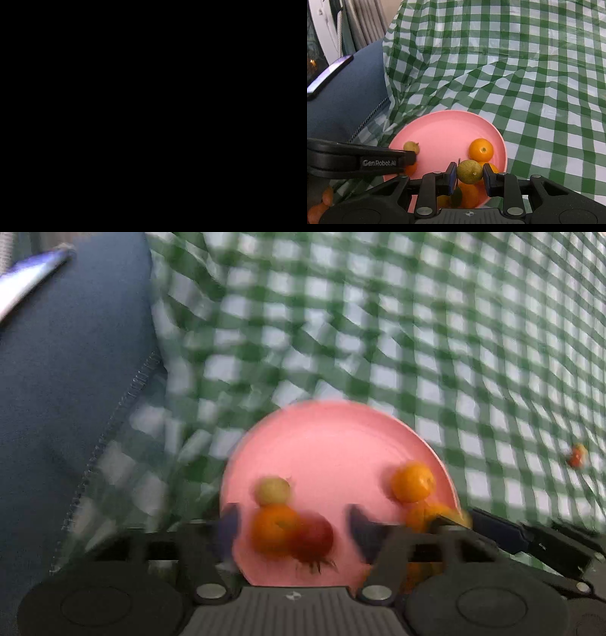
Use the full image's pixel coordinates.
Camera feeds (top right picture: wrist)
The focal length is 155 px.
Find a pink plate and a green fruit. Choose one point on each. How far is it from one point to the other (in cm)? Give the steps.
Pink plate: at (439, 130), depth ≈ 28.4 cm
Green fruit: at (470, 171), depth ≈ 13.1 cm
Gap across the image ≈ 6.8 cm
Depth gap = 28.4 − 13.1 = 15.3 cm
Straight-line distance = √(gap across the image² + depth gap²) = √(6.8² + 15.3²) = 16.7 cm
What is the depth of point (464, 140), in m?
0.27
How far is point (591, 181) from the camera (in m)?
0.19
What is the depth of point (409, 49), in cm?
37.3
